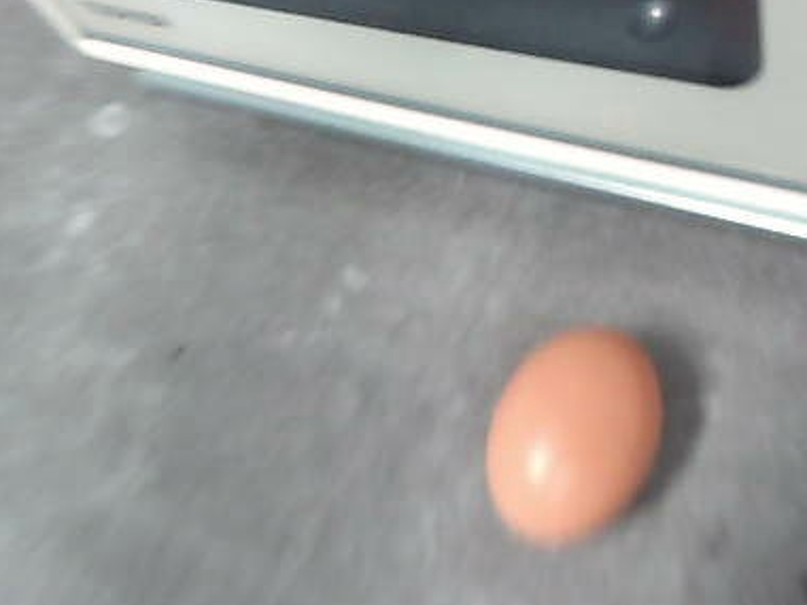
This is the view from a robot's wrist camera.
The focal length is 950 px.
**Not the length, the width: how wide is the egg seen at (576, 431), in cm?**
Approx. 4.4 centimetres.

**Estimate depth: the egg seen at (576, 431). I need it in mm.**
Approx. 242 millimetres.

